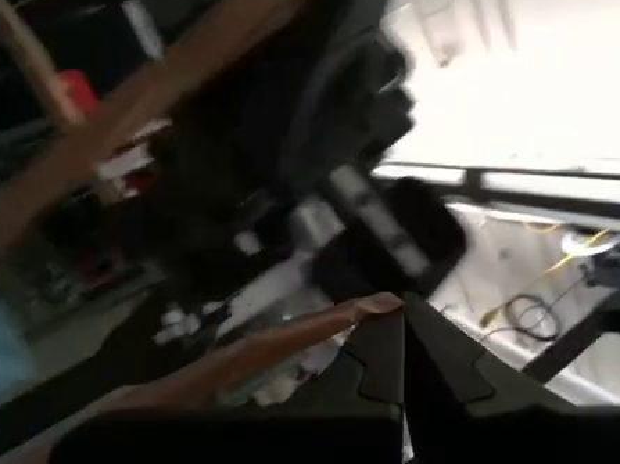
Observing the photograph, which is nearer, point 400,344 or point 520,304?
point 400,344

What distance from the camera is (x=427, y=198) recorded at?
179 mm

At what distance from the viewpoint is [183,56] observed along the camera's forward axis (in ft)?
0.430

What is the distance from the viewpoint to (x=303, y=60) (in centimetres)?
12.7

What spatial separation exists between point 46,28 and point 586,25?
13.370 ft

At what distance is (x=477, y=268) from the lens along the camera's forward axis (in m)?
3.707

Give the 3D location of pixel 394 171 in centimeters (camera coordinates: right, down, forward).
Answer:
(53.3, -38.1, 276.8)

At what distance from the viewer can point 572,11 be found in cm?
196.9

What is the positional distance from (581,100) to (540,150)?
1.412 ft

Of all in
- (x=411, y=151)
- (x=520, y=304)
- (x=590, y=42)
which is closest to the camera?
(x=590, y=42)

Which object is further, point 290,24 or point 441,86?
point 441,86

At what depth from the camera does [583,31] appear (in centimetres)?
196.3

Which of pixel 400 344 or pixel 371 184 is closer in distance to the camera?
pixel 400 344

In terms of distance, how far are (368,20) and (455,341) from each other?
0.301ft

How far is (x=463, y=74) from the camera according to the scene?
9.120ft

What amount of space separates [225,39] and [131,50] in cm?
475.7

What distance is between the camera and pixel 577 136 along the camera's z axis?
2.262 m

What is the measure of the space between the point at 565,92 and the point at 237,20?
2.572m

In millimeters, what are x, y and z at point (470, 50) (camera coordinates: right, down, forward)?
(982, -1108, 2638)

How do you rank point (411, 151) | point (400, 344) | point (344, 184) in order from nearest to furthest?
point (400, 344), point (344, 184), point (411, 151)

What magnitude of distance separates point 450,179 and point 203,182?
2.092 m

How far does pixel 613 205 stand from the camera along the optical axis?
4.212ft

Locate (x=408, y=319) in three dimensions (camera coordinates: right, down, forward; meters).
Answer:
(0.020, 0.017, 0.088)
